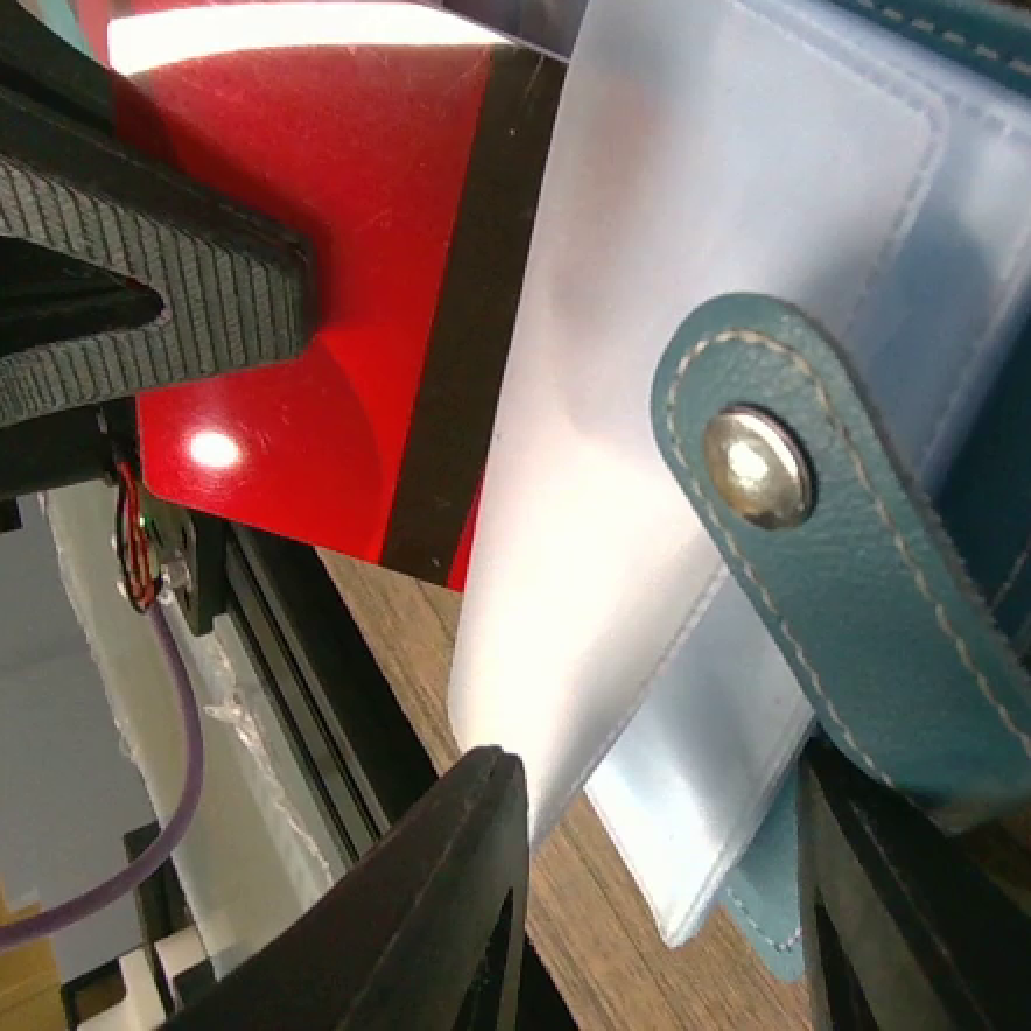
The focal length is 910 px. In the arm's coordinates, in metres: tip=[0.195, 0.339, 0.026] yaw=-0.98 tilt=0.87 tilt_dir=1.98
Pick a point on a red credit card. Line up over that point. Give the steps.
Red credit card: at (355, 110)
Where the gripper would land: (679, 791)
Gap right in the image ≈ -0.034 m
Gap up in the image ≈ 0.069 m
Image right, in the arm's axes = (cos(yaw), sin(yaw)) = (cos(-0.98), sin(-0.98)) = (0.557, -0.830)
Image up, in the arm's axes = (-sin(yaw), cos(yaw)) = (0.830, 0.557)
Move = gap right * image right + gap up * image up = -0.034 * (0.557, -0.830) + 0.069 * (0.830, 0.557) = (0.038, 0.067) m
Target = tip + move = (0.195, 0.339) + (0.038, 0.067) = (0.233, 0.406) m
Distance to move = sqrt(0.038^2 + 0.067^2) = 0.077 m
Lined up before the move (within 0.02 m)? 0.077 >= 0.02, so no
